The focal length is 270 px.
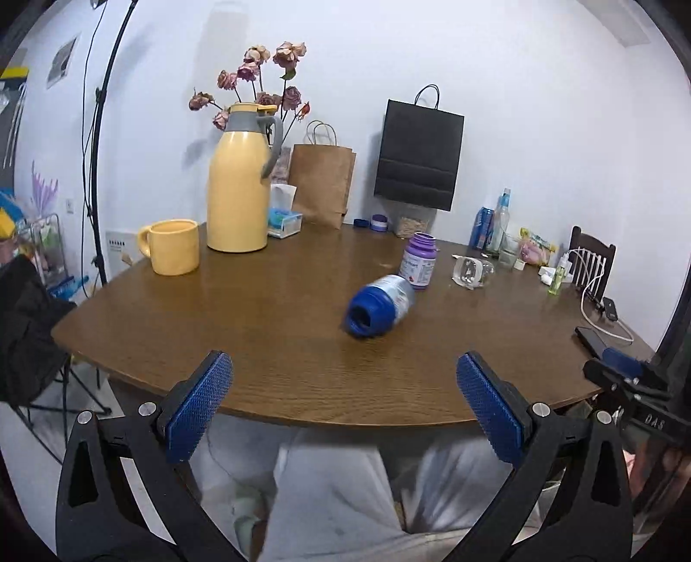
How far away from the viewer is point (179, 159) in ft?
2.65

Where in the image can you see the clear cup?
[471,270]

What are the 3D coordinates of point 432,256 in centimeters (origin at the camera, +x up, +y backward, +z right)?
(3.6, -47.0, 16.3)

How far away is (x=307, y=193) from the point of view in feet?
2.69

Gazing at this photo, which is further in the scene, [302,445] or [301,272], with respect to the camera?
[301,272]

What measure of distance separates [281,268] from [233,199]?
0.540ft

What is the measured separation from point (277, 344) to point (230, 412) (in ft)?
0.34

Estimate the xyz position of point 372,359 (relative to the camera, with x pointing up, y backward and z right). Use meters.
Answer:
(-0.095, -0.292, 0.033)

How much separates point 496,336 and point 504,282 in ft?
1.07

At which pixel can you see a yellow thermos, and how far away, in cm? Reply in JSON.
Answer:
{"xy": [240, 182], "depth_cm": 45.4}

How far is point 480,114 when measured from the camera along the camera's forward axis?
2.468ft

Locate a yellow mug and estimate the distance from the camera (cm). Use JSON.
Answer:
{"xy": [173, 247], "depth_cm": 36.5}

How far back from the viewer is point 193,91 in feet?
2.29

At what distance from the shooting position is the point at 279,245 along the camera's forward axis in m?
0.60

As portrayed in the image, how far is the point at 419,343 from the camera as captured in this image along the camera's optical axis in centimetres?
33.2

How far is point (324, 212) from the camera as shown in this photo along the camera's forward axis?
0.82 meters

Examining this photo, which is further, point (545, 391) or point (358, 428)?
point (545, 391)

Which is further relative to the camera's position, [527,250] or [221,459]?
[527,250]

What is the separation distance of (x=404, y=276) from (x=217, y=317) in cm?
33.5

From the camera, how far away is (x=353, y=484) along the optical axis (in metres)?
0.25
